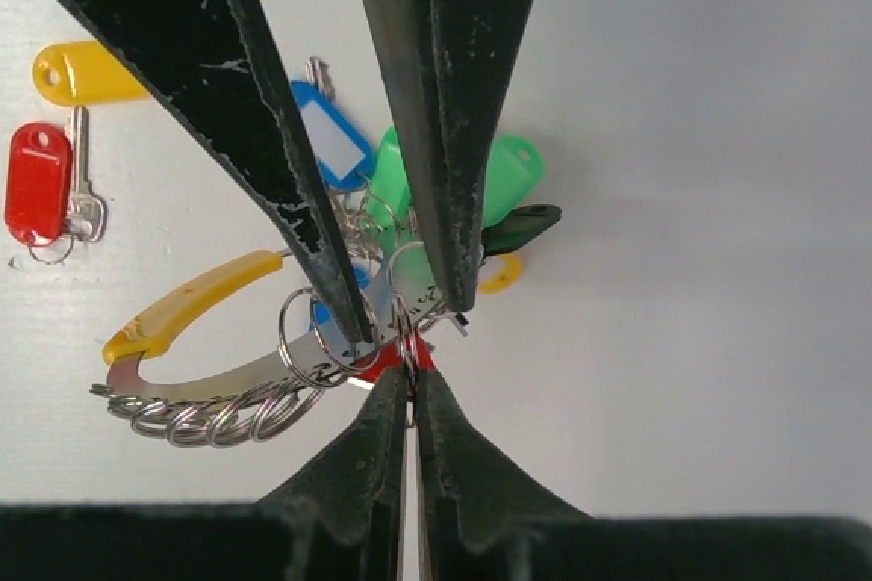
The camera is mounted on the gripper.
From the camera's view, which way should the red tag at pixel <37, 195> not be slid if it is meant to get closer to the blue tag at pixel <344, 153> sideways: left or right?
Left.

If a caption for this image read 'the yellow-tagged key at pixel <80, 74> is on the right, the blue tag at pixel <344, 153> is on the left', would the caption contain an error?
Yes.

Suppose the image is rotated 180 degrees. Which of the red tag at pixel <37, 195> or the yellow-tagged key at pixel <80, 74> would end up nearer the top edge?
The red tag.

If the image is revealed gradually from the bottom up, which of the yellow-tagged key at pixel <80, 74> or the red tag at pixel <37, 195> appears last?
The yellow-tagged key.

